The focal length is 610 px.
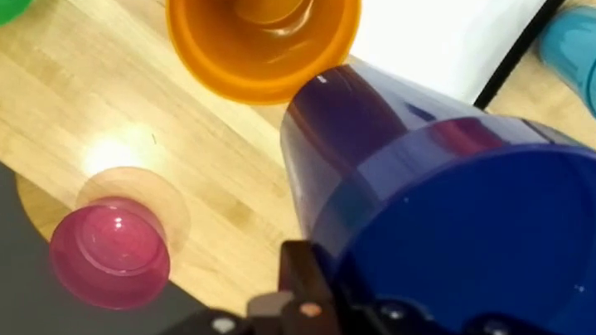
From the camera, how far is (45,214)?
3.120 ft

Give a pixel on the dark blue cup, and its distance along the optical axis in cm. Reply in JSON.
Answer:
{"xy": [496, 231], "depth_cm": 20.4}

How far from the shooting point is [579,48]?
0.464 meters

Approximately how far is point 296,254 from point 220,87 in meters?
0.169

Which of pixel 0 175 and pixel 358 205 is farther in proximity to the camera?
pixel 0 175

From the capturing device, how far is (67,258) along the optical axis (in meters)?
0.582

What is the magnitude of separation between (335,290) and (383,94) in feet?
0.263

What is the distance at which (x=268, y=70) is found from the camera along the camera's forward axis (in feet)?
1.091

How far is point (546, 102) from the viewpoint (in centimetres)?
56.1

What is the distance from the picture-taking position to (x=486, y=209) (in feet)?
0.670

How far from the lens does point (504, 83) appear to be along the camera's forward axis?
55.3 centimetres

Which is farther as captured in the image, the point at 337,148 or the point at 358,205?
the point at 337,148

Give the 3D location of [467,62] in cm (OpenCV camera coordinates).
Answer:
(13.7, -8.5, 53.8)

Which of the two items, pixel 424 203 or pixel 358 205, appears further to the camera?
pixel 424 203

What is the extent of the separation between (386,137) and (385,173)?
18 mm

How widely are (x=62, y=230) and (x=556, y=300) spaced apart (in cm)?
47.3

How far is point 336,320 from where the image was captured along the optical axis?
0.124m

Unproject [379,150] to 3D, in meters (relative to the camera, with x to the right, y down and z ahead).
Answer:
(0.020, -0.004, 0.163)
